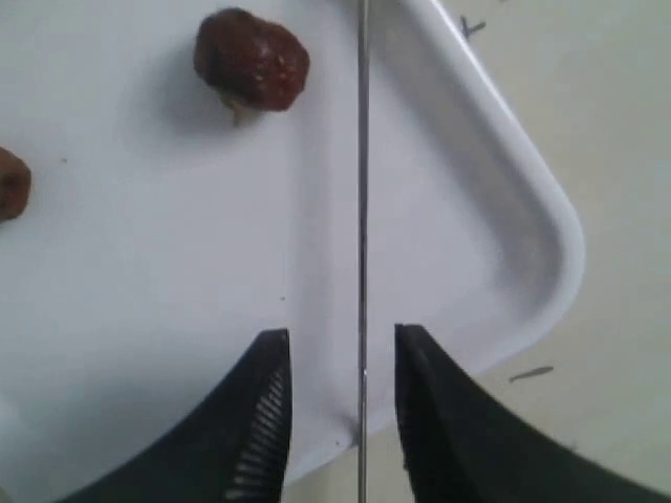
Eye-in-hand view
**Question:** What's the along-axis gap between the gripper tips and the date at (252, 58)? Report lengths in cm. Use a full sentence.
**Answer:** The gripper's remaining advance to be level with the date at (252, 58) is 1.7cm.

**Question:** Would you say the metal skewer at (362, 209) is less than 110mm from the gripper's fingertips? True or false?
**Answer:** true

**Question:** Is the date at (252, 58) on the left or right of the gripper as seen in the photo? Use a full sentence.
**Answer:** Relative to the end effector, the date at (252, 58) falls on the left.

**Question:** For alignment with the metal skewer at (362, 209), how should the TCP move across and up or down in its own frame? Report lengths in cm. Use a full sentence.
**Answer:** In the tool frame, pointing the fingers straight at the metal skewer at (362, 209) calls for a shift of 0.6cm right and 2.6cm up.

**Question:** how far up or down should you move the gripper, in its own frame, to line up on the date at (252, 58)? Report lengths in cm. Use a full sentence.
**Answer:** The up/down offset of the date at (252, 58) from the tool axis, in the gripper frame, is 6.7cm up.

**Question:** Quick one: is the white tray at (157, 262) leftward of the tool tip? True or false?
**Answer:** true

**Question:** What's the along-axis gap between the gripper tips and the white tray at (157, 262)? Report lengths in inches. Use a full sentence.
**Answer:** Along the tool axis, the white tray at (157, 262) sits beyond the tool tip by 1.4in.

